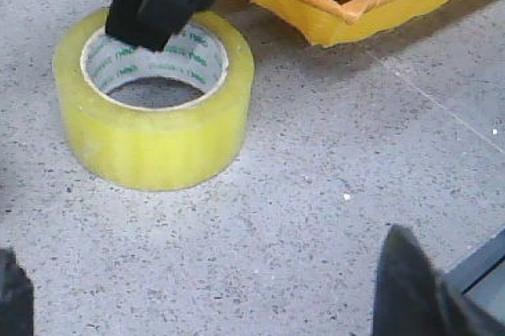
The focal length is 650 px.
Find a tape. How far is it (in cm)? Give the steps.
Position in the image: (148, 150)
Opposite edges: (59, 97), (248, 104)
Apparent size = sqrt((248 - 59)^2 + (104 - 97)^2) = 189 px
Physical size: about 10.1 cm
Distance from the camera = focal length * physical size / apparent size = 650 * 10.1 / 189 = 34.7 cm
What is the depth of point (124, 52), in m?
0.398
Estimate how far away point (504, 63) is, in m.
0.465
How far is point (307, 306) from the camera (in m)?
0.322
